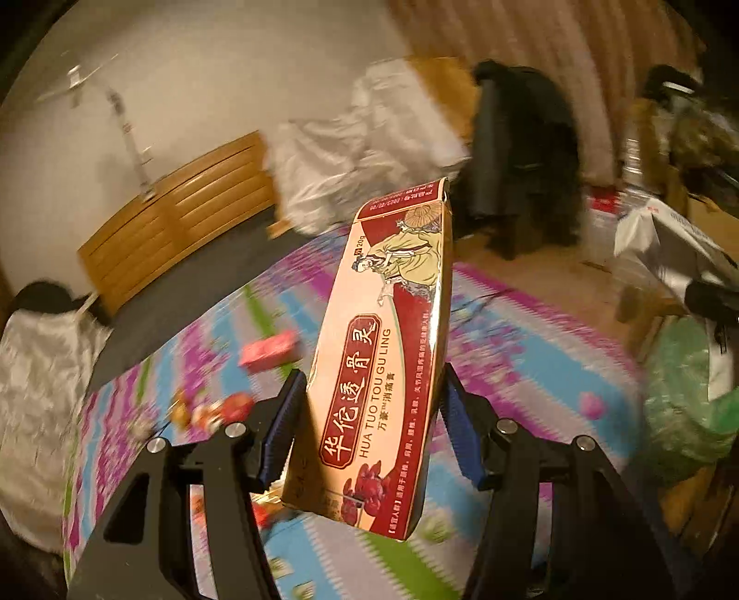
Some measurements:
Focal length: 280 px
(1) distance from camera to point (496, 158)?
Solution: 99.2 cm
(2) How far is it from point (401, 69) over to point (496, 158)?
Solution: 92.9 cm
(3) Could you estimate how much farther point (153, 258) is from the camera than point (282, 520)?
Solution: 110.9 cm
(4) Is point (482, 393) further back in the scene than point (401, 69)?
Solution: no
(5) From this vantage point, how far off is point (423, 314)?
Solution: 10.3 cm
